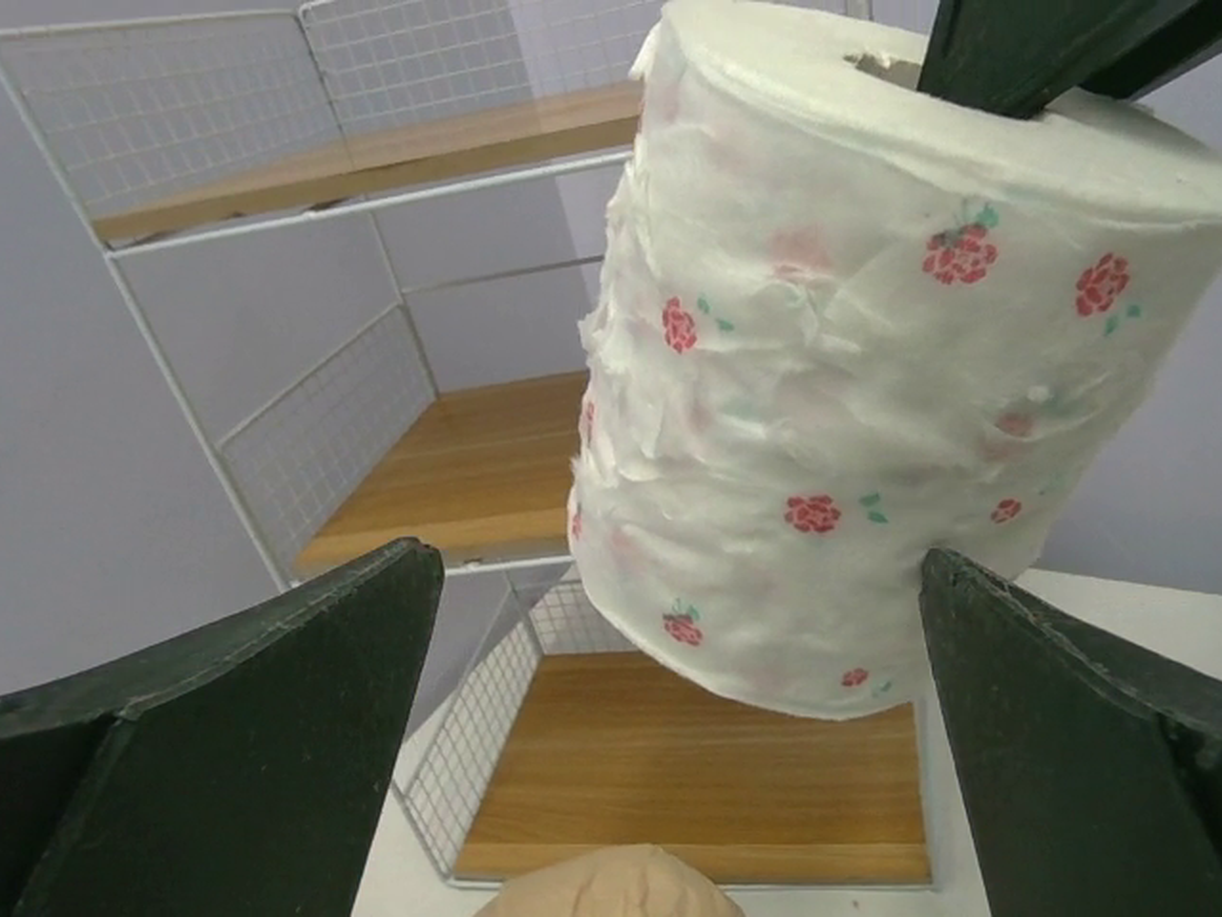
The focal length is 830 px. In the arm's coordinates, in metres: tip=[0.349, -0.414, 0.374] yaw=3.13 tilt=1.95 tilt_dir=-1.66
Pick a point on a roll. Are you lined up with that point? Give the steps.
Roll: at (856, 383)
Spot straight below the gripper: (675, 562)
Error right in the picture: about 0.035 m
Error up in the picture: about -0.010 m, ignoring height (the point only appears above the landing spot because of the viewpoint)
Picture right, in the arm's axes = (cos(yaw), sin(yaw)) = (cos(3.13), sin(3.13)) = (-1.000, 0.012)
Picture up, in the arm's axes = (-sin(yaw), cos(yaw)) = (-0.012, -1.000)
Move = error right * picture right + error up * picture up = 0.035 * (-1.000, 0.012) + (-0.010) * (-0.012, -1.000) = (-0.035, 0.010) m
Target = tip + move = (0.349, -0.414) + (-0.035, 0.010) = (0.314, -0.404) m
Length of the move = sqrt((-0.035)^2 + 0.010^2) = 0.036 m
Lined up (within 0.02 m)? 0.036 >= 0.02, so no
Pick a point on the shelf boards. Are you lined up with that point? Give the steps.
Shelf boards: at (474, 469)
Spot straight below the gripper: (675, 562)
Error right in the picture: about -0.143 m
Error up in the picture: about 0.266 m
Picture right, in the arm's axes = (cos(yaw), sin(yaw)) = (cos(3.13), sin(3.13)) = (-1.000, 0.012)
Picture up, in the arm's axes = (-sin(yaw), cos(yaw)) = (-0.012, -1.000)
Move = error right * picture right + error up * picture up = -0.143 * (-1.000, 0.012) + 0.266 * (-0.012, -1.000) = (0.140, -0.268) m
Target = tip + move = (0.349, -0.414) + (0.140, -0.268) = (0.489, -0.682) m
Length of the move = sqrt(0.140^2 + (-0.268)^2) = 0.302 m
Lined up (within 0.02 m)? 0.302 >= 0.02, so no
